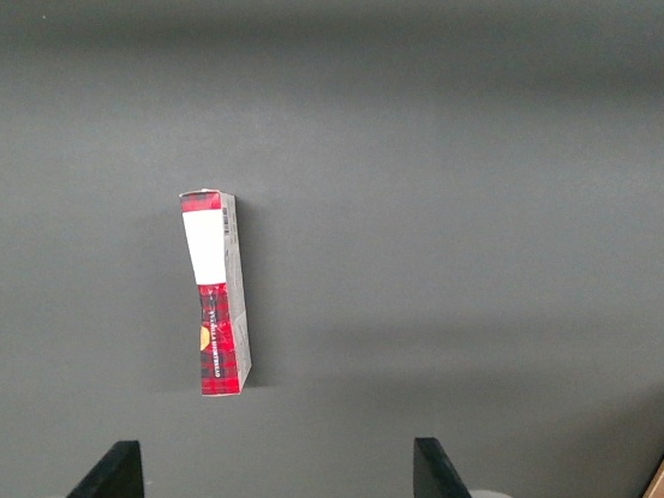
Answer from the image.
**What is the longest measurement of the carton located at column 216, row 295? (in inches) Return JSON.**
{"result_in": 8.3}

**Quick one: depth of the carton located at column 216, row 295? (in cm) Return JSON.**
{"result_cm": 46.7}

